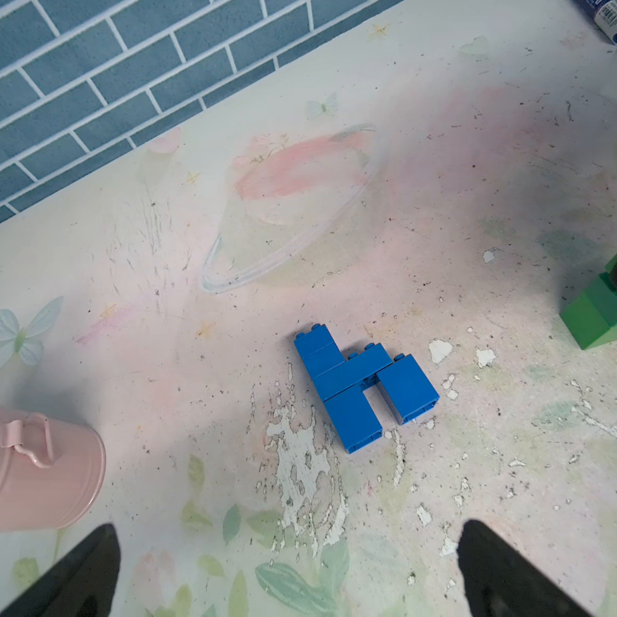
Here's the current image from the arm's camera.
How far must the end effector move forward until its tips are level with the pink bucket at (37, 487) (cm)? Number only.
12.8
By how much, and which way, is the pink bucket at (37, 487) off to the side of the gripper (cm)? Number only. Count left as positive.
+19.6
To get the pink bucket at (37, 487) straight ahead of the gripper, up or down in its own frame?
down
